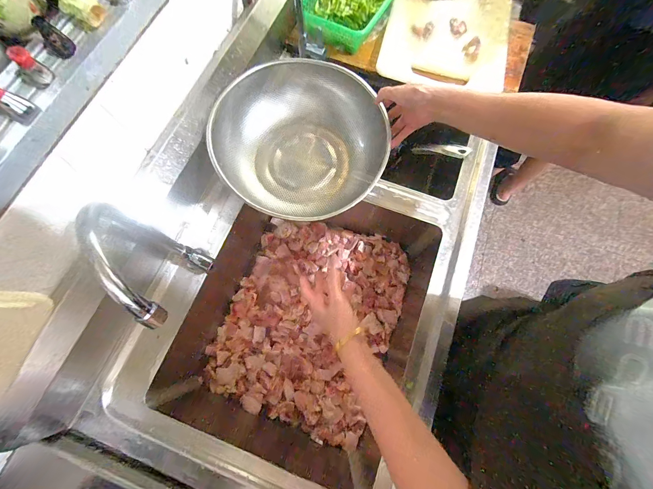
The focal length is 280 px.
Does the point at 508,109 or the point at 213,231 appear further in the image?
the point at 213,231

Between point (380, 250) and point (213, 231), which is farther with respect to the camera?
point (380, 250)

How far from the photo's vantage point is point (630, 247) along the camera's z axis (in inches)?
51.51

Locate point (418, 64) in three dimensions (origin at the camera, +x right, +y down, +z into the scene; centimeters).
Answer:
(22.2, -43.6, 67.0)

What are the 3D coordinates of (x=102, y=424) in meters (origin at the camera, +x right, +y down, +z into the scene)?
(-0.375, 0.303, 0.466)

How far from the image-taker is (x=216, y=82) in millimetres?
545

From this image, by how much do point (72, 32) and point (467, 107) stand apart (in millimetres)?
549

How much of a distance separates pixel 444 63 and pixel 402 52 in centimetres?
10.8

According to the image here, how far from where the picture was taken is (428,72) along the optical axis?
26.21 inches

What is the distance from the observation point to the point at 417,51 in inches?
26.57

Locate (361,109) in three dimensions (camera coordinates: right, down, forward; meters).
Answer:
(0.076, -0.294, 0.604)

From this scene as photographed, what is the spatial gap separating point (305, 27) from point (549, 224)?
4.825 feet

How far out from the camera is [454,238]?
570 mm

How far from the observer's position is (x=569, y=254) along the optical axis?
1.39 metres

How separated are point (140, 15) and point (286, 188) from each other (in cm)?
33.7

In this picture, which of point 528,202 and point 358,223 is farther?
point 528,202

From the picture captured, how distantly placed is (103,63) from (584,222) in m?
1.87

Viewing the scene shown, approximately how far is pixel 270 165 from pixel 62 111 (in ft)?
1.09

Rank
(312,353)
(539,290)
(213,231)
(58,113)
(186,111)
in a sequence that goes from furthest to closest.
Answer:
(539,290)
(312,353)
(213,231)
(186,111)
(58,113)

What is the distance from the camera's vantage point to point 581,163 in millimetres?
361

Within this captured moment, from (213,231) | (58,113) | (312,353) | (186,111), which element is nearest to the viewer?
(58,113)

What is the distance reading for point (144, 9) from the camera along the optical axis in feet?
1.30

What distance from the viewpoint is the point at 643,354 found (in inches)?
7.35
